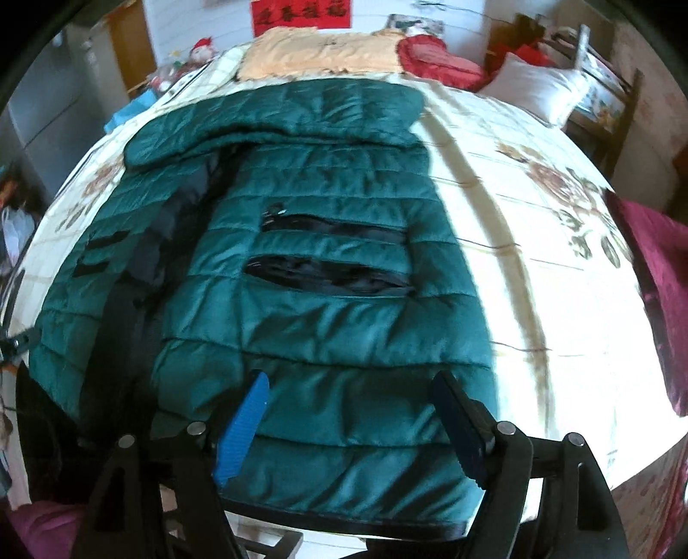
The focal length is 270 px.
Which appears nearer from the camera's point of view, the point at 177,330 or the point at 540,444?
the point at 540,444

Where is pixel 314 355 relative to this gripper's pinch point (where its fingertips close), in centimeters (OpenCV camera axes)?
(-1.8, -1.0, 1.0)

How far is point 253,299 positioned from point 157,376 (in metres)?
0.08

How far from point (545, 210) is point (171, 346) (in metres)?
0.40

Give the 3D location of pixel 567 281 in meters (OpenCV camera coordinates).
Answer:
(0.223, -0.025, 0.199)

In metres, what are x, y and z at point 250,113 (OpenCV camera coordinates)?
(-0.108, -0.216, 0.226)

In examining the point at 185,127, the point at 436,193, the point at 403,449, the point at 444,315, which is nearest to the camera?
the point at 403,449

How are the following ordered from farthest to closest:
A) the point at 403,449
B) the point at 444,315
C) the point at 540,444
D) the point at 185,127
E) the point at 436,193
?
the point at 185,127 → the point at 436,193 → the point at 444,315 → the point at 403,449 → the point at 540,444

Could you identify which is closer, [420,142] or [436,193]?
[436,193]

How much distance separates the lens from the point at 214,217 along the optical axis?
0.643 ft

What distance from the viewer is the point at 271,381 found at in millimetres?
132

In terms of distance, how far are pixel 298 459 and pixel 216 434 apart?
5.8cm

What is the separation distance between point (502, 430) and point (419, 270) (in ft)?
0.39

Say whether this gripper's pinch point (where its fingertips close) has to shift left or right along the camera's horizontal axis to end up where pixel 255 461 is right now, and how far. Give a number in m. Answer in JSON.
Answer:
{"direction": "left", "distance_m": 0.047}

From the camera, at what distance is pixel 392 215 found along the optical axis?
196 mm

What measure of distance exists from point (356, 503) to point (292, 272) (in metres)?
0.14

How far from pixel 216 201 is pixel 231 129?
10.9cm

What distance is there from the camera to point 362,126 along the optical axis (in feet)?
0.78

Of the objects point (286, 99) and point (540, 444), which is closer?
point (540, 444)

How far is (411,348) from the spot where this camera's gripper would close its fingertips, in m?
0.04

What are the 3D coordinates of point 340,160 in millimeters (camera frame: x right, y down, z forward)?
(-6, -147, 239)

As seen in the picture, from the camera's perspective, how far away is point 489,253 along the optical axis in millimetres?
211

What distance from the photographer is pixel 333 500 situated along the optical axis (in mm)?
102

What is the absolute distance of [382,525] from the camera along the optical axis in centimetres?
9.4

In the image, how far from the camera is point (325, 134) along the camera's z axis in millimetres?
246

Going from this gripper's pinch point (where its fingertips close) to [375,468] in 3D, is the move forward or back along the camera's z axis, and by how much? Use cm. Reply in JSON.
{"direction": "back", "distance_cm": 2.2}

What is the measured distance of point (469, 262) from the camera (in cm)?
20.6
